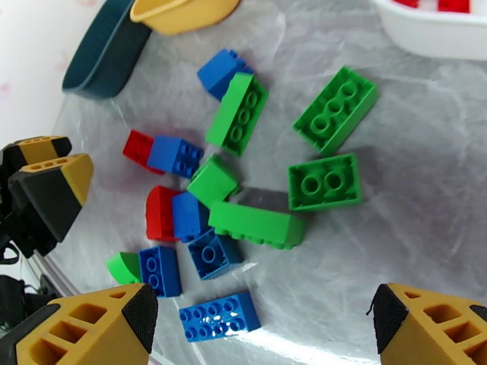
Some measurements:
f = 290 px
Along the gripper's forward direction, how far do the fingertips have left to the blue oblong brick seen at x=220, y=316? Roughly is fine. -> about 6 cm
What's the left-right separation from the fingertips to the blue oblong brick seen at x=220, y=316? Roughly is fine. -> left: 3 cm
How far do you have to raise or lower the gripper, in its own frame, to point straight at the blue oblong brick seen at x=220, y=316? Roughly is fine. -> down: 11 cm
